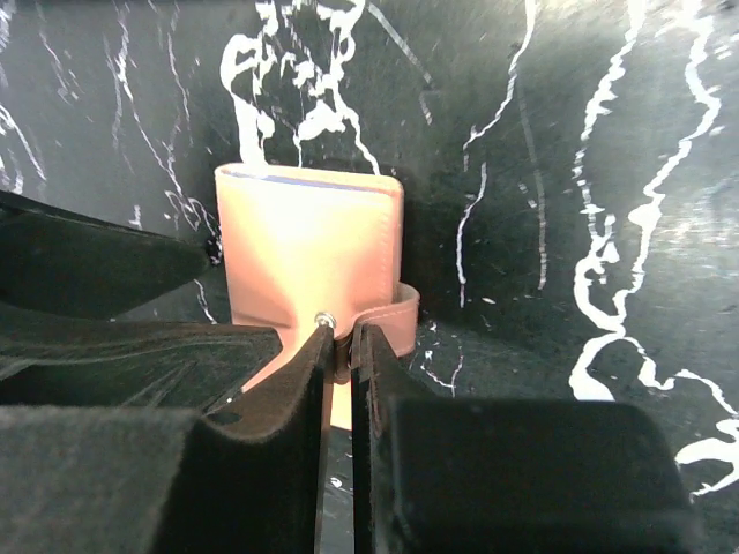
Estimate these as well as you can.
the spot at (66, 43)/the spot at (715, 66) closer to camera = spot at (715, 66)
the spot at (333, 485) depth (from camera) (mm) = 248
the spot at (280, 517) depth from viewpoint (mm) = 65
